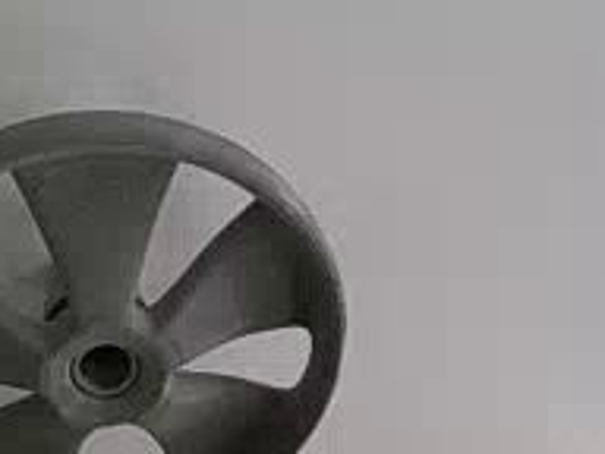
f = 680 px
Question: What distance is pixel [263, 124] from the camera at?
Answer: 47.2 centimeters or so.

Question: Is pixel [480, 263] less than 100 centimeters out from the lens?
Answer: yes

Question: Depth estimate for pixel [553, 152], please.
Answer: Depth: 57.3 centimeters.

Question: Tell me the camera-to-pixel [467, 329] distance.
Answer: Close to 61.1 centimeters.

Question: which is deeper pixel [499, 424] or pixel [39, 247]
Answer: It's pixel [499, 424].

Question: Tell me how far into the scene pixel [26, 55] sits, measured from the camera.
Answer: About 39.6 centimeters.

